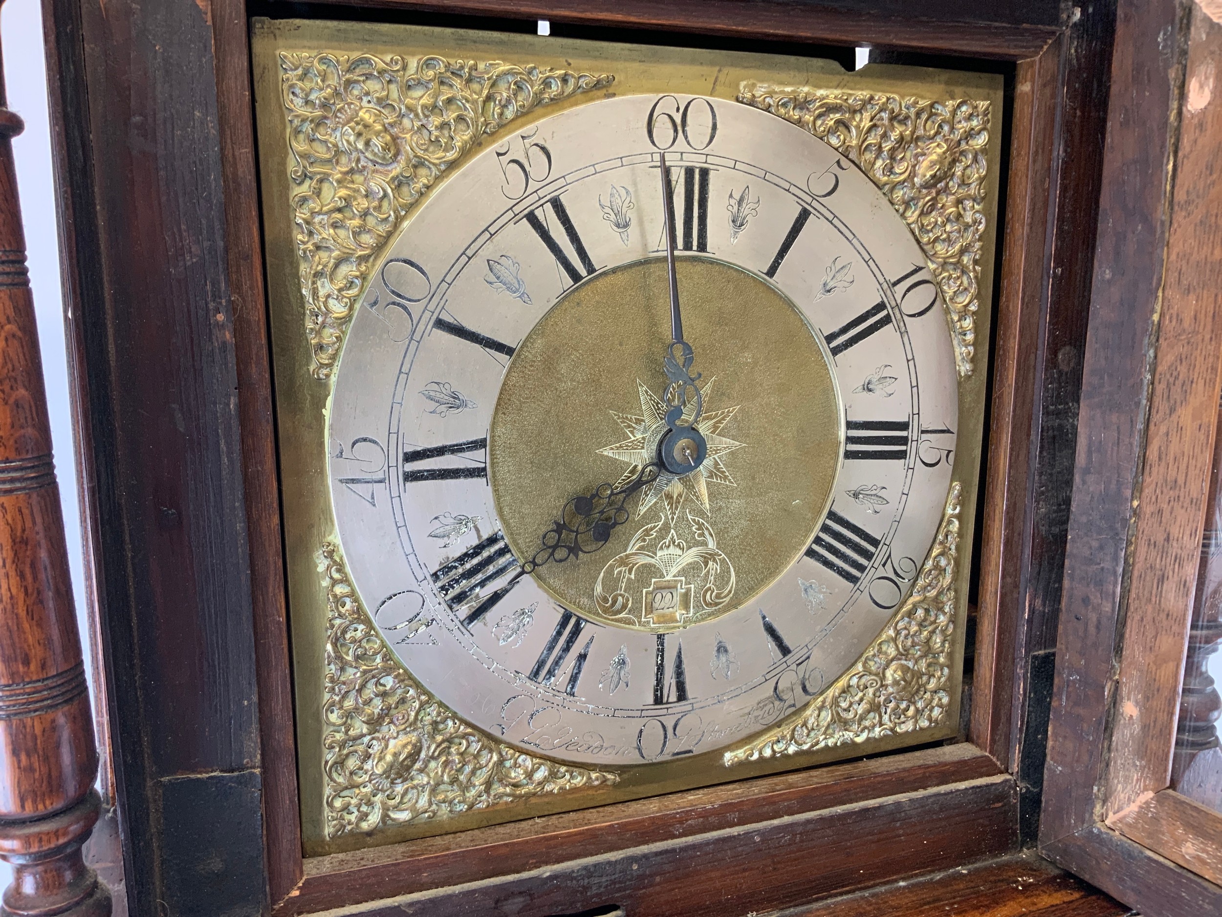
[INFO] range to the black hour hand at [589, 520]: 443 mm
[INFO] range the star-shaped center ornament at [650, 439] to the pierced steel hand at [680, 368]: 29 mm
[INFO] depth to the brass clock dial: 438 mm
